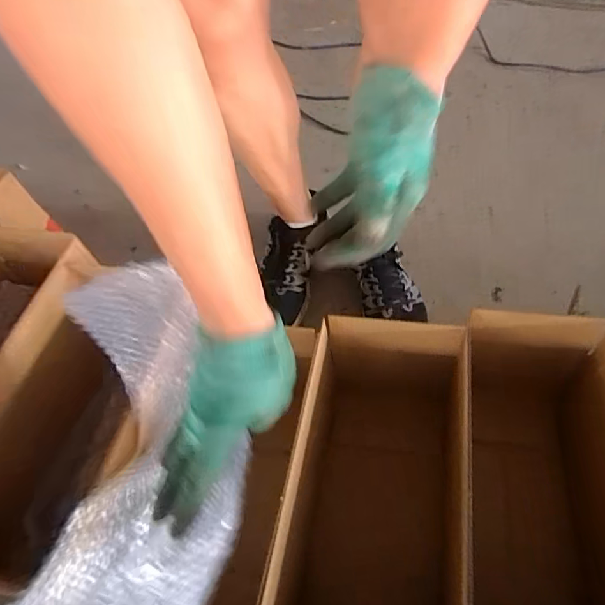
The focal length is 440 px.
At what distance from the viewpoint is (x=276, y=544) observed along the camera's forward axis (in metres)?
0.42

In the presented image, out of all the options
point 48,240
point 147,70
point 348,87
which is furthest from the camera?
point 348,87

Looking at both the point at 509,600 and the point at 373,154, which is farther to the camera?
the point at 509,600

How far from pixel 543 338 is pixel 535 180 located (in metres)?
0.54

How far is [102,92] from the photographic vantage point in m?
0.27

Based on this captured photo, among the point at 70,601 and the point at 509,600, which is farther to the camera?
the point at 509,600

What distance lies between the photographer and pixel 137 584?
0.35 meters

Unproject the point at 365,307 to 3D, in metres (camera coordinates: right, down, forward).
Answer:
(0.113, 0.005, 0.730)

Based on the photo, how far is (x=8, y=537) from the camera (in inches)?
23.00

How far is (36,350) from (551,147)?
43.01 inches

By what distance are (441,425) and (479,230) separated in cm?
47.3

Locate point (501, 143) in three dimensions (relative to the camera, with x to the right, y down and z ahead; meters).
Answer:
(0.489, -0.389, 0.987)

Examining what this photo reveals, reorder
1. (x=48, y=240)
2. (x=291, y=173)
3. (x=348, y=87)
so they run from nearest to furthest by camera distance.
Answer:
1. (x=291, y=173)
2. (x=48, y=240)
3. (x=348, y=87)

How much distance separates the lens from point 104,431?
72.3 centimetres

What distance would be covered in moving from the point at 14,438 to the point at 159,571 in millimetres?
334

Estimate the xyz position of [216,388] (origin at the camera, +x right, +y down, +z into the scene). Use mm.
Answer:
(-58, 61, 340)

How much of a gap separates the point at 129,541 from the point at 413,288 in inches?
20.48

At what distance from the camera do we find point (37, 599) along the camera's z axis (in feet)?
1.36

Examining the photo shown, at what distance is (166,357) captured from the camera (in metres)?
0.47

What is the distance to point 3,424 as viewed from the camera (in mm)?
574

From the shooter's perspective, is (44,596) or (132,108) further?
(44,596)

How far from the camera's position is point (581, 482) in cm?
52.6
